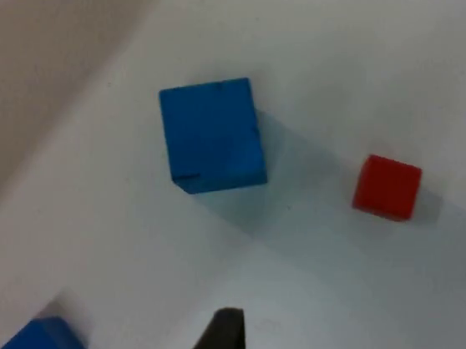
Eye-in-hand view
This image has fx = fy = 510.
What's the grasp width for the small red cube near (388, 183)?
3.2 centimeters
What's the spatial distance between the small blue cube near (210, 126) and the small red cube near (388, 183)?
10.1 centimeters
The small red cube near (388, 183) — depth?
27.9 centimeters
